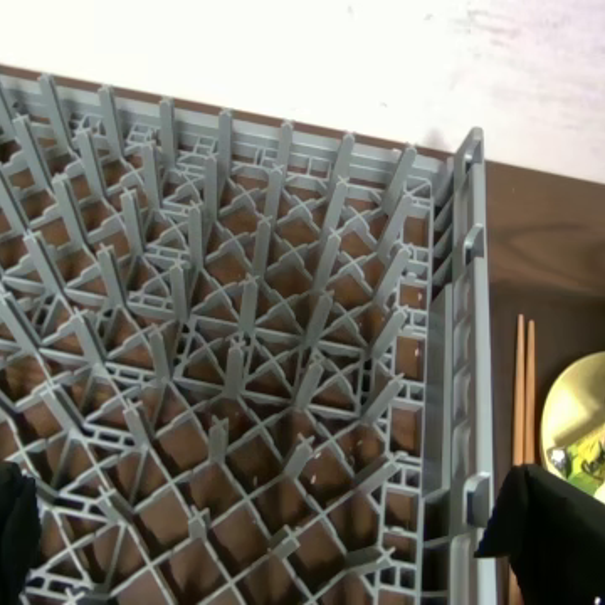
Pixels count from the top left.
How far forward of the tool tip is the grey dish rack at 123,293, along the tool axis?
33.1 centimeters.
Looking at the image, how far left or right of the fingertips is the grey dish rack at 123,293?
11.1 centimeters to the left.
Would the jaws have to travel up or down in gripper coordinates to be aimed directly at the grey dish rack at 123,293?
Down.
